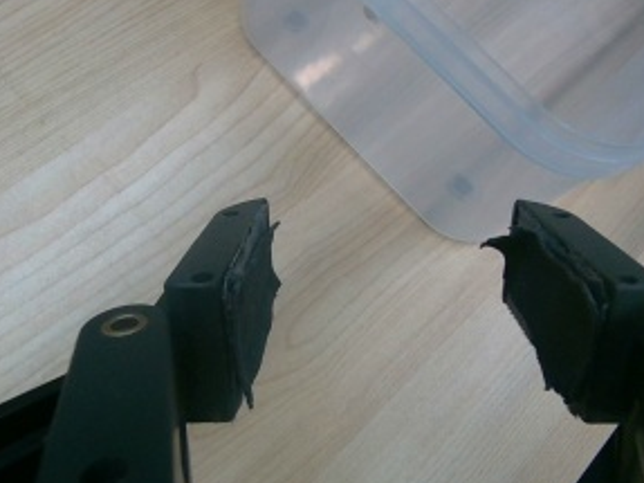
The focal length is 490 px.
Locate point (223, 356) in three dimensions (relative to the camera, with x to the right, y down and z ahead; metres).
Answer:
(-0.016, 0.019, 0.080)

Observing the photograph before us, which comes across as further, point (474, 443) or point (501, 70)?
point (474, 443)

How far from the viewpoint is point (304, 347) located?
0.21 meters

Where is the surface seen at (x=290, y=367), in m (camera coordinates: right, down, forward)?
(-0.013, 0.053, 0.207)

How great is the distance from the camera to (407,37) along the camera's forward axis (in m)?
0.15

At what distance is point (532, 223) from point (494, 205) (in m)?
0.14

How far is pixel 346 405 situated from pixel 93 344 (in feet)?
0.49

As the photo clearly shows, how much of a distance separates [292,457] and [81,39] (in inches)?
8.46

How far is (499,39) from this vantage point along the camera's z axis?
0.865 ft

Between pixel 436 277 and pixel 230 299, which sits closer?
pixel 230 299

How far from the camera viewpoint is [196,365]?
8.1 centimetres

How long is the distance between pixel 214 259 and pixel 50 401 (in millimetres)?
32

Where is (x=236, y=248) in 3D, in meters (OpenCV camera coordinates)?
(-0.015, 0.001, 0.090)

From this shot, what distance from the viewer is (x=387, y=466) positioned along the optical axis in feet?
0.65

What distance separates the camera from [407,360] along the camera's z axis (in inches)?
8.37

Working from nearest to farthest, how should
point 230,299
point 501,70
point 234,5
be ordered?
point 230,299
point 501,70
point 234,5

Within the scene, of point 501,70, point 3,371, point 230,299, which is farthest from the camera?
point 3,371

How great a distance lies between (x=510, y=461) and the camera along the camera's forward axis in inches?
8.03

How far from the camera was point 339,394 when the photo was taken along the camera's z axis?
0.675 ft

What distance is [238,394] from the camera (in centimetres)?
8.3

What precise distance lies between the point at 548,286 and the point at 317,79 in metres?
0.17

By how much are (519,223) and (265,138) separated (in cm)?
15.3

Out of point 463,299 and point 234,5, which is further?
point 234,5
